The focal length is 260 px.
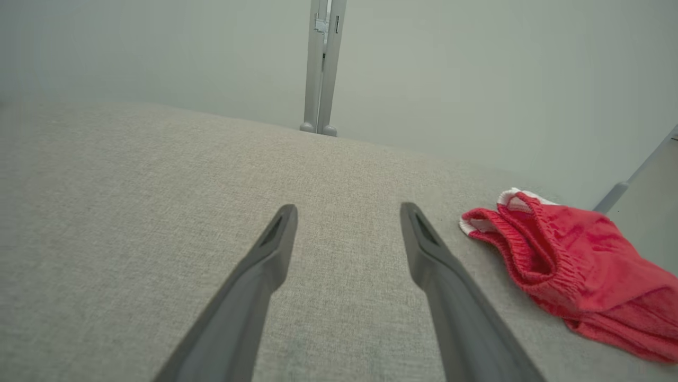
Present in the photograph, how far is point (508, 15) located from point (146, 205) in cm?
73.3

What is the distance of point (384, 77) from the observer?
2.100 ft

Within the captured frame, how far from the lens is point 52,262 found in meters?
0.166

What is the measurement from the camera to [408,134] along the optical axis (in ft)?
2.371

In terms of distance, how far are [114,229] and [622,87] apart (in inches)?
39.89

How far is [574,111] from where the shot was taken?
652 mm

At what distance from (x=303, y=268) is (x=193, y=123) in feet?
0.892

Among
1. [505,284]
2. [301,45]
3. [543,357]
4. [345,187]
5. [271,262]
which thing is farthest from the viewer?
[301,45]

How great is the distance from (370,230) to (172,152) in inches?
9.04

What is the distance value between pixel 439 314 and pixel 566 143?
2.941 feet

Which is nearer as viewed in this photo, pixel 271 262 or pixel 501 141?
pixel 271 262

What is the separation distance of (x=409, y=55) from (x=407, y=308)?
0.591 m

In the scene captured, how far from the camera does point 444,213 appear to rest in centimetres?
27.7

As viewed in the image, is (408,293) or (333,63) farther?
(333,63)

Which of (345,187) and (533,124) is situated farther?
(533,124)

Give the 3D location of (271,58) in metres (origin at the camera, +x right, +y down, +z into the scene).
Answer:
(-0.158, -0.316, 0.623)

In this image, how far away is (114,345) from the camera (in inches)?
5.39

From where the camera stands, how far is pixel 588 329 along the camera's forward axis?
18.7 centimetres

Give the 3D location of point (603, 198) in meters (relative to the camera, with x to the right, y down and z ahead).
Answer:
(0.870, 0.028, 0.818)

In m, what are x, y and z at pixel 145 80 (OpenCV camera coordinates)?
(-0.493, -0.280, 0.654)

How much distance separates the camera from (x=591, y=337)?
18.6 centimetres

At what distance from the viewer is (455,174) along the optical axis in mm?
351

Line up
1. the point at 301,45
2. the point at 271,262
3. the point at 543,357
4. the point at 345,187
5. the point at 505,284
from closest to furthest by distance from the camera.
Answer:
the point at 271,262 < the point at 543,357 < the point at 505,284 < the point at 345,187 < the point at 301,45
